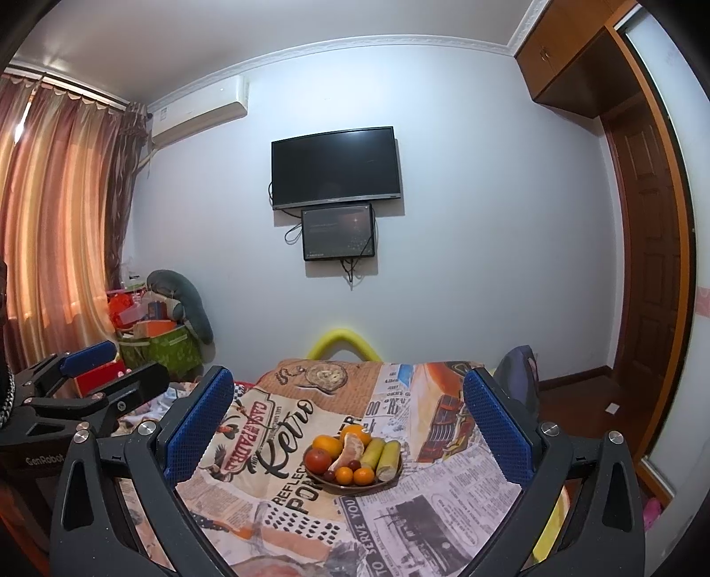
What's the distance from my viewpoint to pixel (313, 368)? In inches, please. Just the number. 33.1
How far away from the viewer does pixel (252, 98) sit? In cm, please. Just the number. 146.1
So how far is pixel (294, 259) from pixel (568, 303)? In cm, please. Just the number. 181.2
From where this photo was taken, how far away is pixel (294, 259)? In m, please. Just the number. 1.578
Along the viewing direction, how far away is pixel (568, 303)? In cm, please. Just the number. 139.2
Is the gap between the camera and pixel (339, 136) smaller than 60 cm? Nope.
